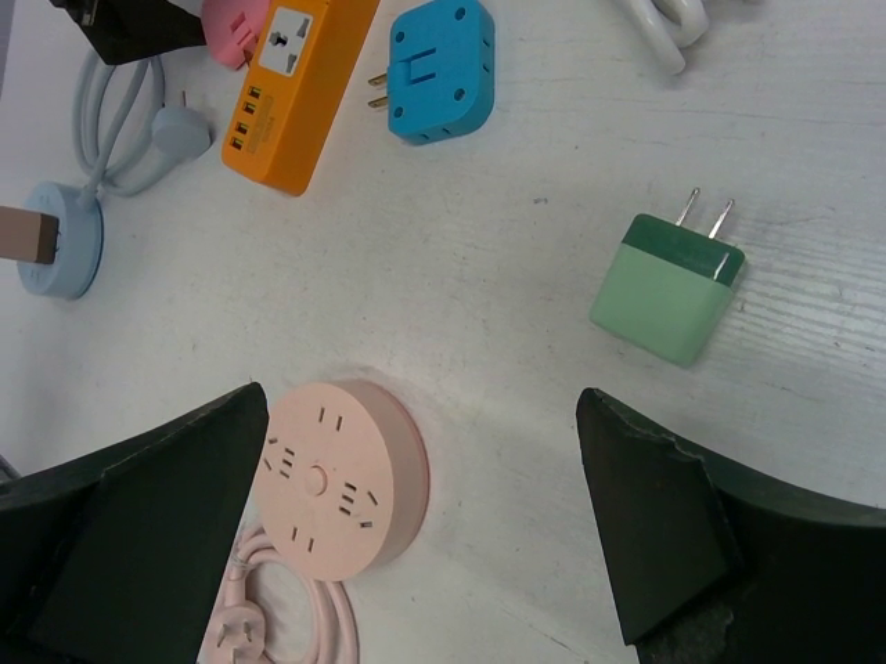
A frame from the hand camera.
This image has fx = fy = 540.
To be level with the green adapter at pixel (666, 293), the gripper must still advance 5 cm.
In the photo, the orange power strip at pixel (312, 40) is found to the left of the gripper.
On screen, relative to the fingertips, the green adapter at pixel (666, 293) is higher.
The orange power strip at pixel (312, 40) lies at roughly 29 cm from the camera.
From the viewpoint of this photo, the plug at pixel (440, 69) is 26 cm away.
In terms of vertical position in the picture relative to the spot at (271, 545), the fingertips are further up.
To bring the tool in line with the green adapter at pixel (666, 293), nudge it right.
